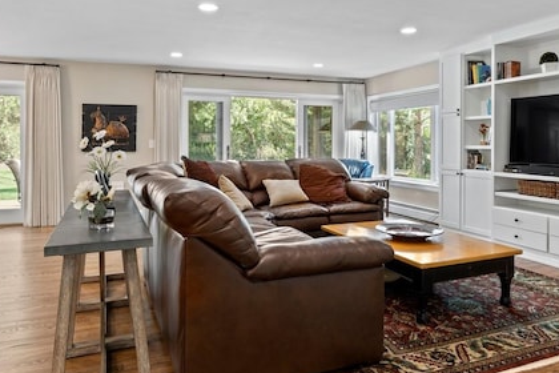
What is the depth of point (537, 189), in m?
4.30
